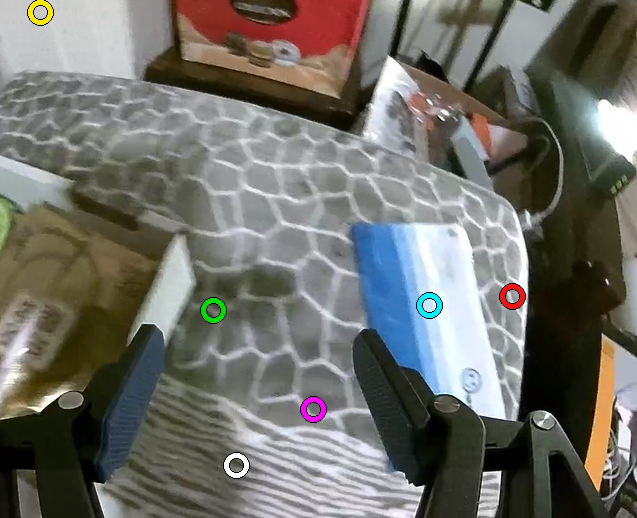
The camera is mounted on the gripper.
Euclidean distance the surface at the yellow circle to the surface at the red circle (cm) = 62
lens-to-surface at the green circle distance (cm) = 21
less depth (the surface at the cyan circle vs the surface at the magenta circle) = surface at the magenta circle
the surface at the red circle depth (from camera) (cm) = 27
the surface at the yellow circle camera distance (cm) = 27
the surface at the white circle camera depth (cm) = 17
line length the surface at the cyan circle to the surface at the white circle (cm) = 16
